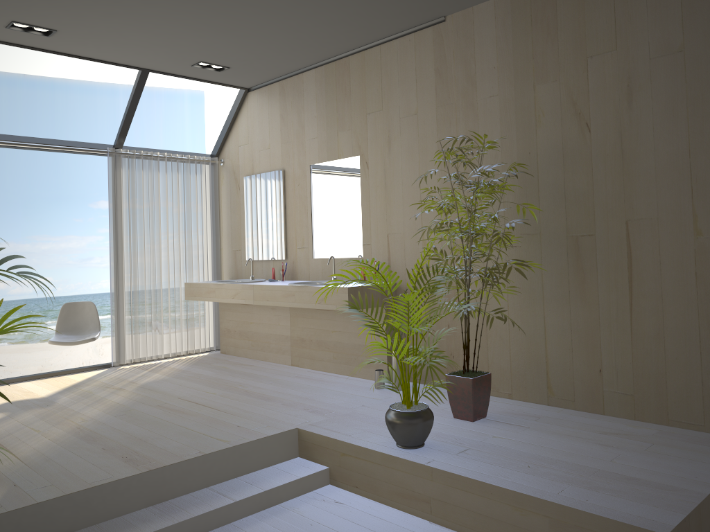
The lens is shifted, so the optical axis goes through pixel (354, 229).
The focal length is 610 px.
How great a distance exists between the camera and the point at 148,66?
5.49m

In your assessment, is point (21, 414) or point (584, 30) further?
point (21, 414)

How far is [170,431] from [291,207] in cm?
265

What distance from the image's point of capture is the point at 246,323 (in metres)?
6.16

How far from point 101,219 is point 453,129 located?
42.8 feet

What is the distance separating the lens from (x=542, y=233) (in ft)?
13.1

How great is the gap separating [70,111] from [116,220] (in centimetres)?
1080

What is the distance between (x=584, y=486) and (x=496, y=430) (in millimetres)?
857

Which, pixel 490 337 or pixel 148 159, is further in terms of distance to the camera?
pixel 148 159

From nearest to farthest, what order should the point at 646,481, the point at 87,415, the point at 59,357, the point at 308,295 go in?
the point at 646,481 → the point at 87,415 → the point at 308,295 → the point at 59,357

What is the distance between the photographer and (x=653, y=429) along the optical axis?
3380mm

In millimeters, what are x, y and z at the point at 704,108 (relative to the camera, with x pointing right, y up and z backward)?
(1882, 652, -3310)

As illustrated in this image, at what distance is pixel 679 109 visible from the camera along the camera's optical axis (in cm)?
340

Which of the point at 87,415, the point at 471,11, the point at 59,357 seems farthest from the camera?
the point at 59,357

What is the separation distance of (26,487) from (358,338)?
2689 mm

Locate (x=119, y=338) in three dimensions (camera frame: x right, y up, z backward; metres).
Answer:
(-2.25, -1.05, -5.88)

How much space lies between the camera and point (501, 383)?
4.21 metres

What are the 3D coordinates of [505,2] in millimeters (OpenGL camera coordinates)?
(1024, 1549, -4189)

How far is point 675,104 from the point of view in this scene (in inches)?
134

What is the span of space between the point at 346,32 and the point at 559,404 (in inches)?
123

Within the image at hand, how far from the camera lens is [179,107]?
53.8ft

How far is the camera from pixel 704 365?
3.31 meters

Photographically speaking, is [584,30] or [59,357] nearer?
[584,30]
